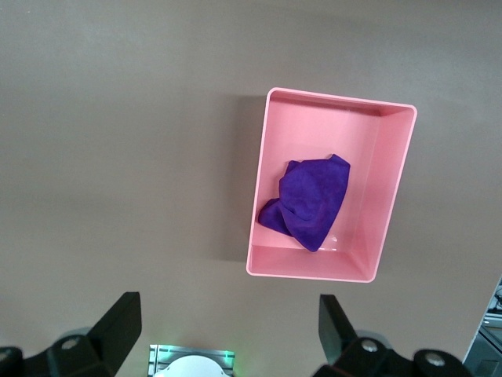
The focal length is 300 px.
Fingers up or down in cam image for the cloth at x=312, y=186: up
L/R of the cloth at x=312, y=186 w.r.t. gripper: right
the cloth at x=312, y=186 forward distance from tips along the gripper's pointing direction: 402 mm
